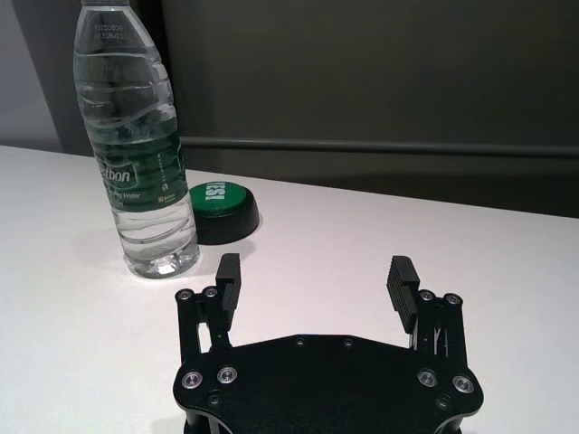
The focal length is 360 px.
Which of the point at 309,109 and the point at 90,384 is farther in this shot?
the point at 309,109

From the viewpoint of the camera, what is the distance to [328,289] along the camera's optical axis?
295 mm

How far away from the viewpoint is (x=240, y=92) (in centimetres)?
86.6

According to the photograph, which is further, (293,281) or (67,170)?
(67,170)

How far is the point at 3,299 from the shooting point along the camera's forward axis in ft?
0.932

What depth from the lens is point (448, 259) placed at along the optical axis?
12.94 inches

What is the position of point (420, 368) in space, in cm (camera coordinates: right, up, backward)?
(3.8, -4.3, -10.4)

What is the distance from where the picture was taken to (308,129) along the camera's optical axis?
891 mm

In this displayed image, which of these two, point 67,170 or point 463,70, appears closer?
point 67,170

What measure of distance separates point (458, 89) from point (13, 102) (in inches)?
33.68

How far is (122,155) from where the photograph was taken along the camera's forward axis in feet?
0.809

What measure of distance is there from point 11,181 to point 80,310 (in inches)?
12.57

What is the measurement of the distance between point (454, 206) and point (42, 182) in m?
0.529

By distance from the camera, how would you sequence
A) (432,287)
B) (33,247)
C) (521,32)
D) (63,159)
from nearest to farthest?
(432,287) → (33,247) → (63,159) → (521,32)

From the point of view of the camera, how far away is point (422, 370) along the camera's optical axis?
103mm

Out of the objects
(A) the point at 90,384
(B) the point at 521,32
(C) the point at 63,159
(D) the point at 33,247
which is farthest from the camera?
(B) the point at 521,32

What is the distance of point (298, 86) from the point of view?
838 millimetres

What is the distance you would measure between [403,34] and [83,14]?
0.699 m

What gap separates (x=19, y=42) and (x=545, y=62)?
37.63 inches

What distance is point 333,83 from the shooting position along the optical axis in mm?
824

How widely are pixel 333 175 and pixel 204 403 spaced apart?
0.883 meters

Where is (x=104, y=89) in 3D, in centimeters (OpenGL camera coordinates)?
(-12.0, 8.5, -22.8)

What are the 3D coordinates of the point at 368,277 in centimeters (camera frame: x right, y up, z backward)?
(6.7, -4.9, -30.9)
